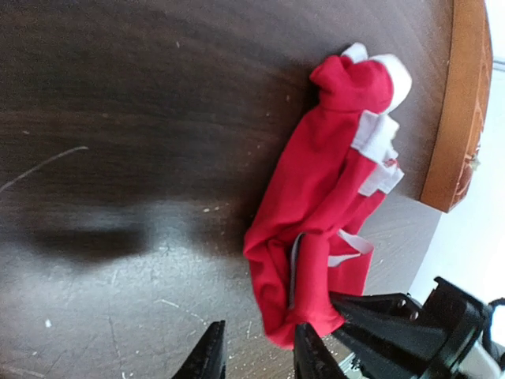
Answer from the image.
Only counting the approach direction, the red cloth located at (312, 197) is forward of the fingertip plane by five centimetres.
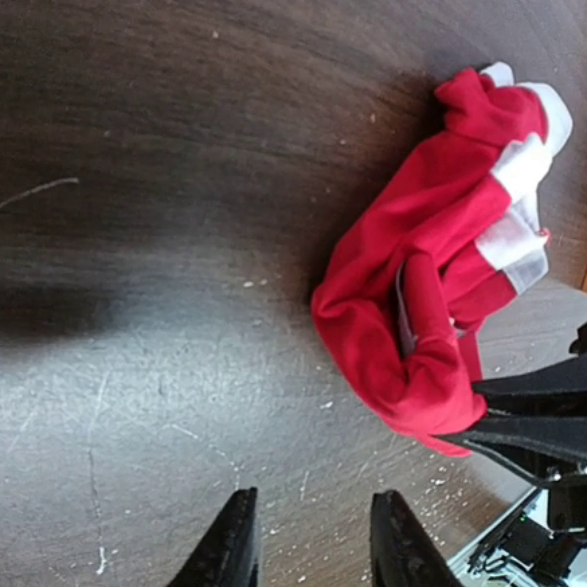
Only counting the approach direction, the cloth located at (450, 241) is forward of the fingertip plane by seven centimetres.
